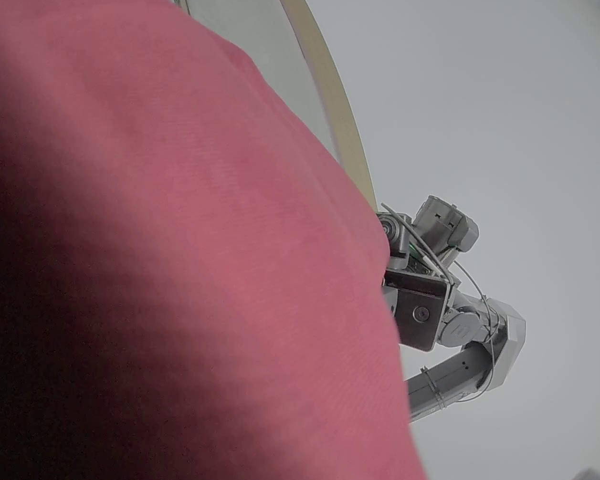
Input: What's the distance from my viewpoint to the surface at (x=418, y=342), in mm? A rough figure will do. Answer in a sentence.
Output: The depth is 165 millimetres.
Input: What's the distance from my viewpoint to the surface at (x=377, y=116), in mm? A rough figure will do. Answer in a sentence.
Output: The depth is 760 millimetres.
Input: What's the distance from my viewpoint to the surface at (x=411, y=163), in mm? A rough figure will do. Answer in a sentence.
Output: The depth is 772 millimetres.
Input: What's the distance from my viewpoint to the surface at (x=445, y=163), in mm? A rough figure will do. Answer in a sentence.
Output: The depth is 774 millimetres.
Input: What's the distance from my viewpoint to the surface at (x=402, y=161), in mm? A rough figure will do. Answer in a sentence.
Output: The depth is 769 millimetres.
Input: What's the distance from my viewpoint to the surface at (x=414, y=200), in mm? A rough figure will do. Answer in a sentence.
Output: The depth is 779 millimetres.
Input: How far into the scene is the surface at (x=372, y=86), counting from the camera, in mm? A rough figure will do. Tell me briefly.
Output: 757 millimetres or so.
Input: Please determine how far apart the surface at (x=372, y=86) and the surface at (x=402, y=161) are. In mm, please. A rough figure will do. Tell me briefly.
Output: Close to 259 millimetres.
